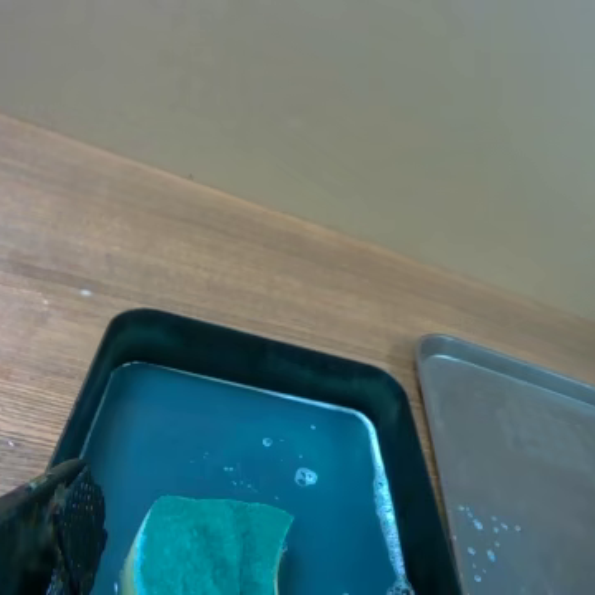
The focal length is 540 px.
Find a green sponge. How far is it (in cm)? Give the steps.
Pixel: (212, 541)
Endpoints: (133, 545), (283, 545)
Size in the image = 283 - 133 = 150 px
True size ~ 6.4 cm
Distance = focal length * true size / size in the image = 540 * 6.4 / 150 = 23.0 cm
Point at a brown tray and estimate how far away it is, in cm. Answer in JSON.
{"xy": [551, 463], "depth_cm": 43.2}
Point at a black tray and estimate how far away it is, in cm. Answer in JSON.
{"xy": [261, 351], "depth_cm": 34.1}
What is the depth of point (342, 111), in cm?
56.0
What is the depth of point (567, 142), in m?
0.612
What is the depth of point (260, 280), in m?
0.475
